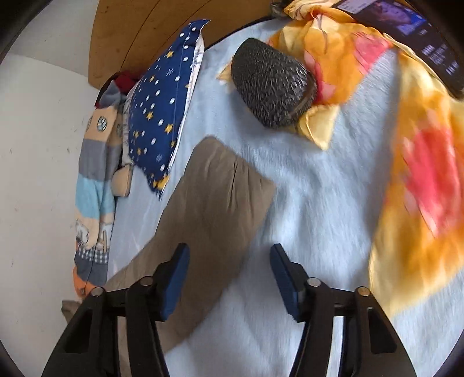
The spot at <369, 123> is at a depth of 8.9 cm.
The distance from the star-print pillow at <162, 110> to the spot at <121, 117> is 33.6 cm.
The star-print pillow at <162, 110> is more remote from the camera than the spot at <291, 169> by 13.3 cm.
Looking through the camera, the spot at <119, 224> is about 52.1 cm away.
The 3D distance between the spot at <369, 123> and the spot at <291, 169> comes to 7.5 cm.
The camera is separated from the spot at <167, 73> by 25.4 cm.
